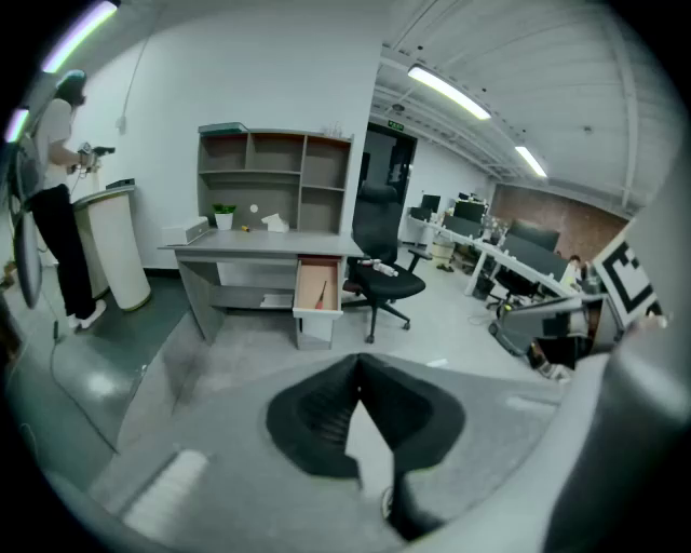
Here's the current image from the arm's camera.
What distance separates the point at column 435, row 273 from the camera? (in meters)
roughly 2.61 m
What distance separates the point at column 233, row 220 from the camera? (in meters)
roughly 0.91 m
What distance separates the point at column 448, row 274 from the camera? (in meters)
roughly 2.67 m
What distance separates the point at column 435, row 197 from the camera? (in meters)
roughly 2.79 m
What distance separates the point at column 456, row 234 from the camera? (in meters)
roughly 2.24 m
What distance separates the point at column 292, row 273 from the camera? (in meters)
roughly 1.16 m
